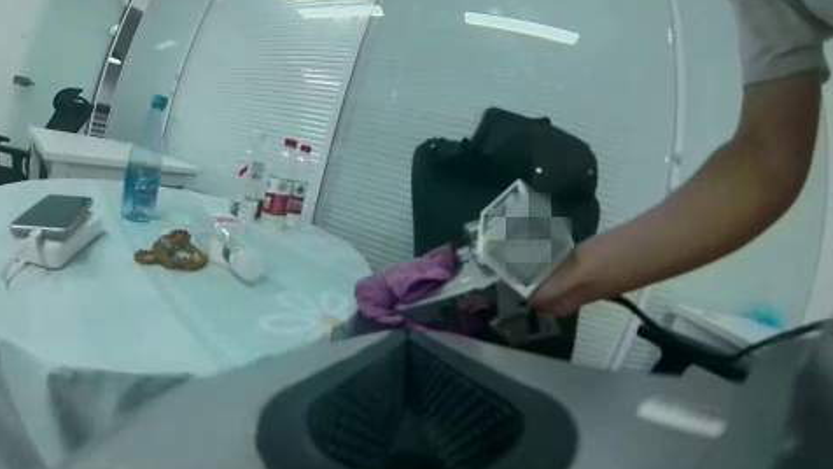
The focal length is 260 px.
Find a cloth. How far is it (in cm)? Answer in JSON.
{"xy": [406, 282], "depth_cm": 27.1}
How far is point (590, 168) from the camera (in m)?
0.547
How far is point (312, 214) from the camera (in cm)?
89.6
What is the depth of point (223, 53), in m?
1.086
